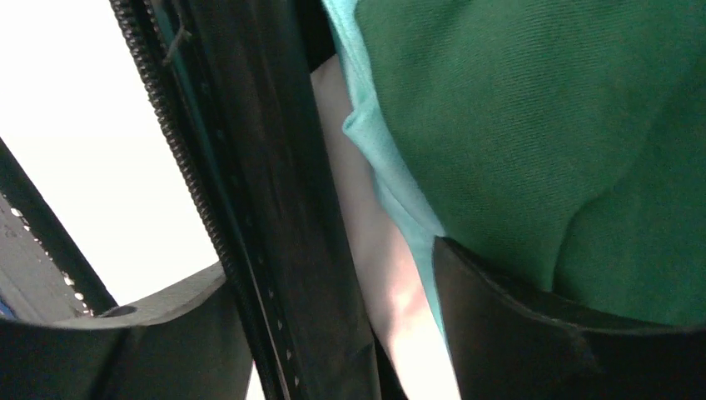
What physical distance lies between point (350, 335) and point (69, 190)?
18.9cm

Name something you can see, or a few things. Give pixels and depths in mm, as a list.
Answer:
- green cloth (541, 125): 105 mm

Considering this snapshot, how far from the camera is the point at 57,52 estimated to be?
18.0 centimetres

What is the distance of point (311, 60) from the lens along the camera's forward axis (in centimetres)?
15.0

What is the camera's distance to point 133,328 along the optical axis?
2.12 inches

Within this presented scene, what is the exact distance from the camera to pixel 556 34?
0.098 m

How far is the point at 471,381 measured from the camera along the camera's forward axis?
98mm

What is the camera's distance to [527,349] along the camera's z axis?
6.6 cm

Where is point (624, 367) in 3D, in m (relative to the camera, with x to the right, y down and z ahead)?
(0.036, 0.022, 0.047)

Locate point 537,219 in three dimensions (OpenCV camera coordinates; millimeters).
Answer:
(56, 6, 111)

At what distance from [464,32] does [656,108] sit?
0.062 metres

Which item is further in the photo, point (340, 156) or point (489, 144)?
point (340, 156)

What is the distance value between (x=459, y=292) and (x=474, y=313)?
12 millimetres

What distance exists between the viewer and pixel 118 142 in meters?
0.198

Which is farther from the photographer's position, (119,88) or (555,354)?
(119,88)

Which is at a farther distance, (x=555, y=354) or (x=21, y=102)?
(x=21, y=102)

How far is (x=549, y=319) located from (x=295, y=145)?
96mm

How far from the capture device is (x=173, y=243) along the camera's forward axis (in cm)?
22.4
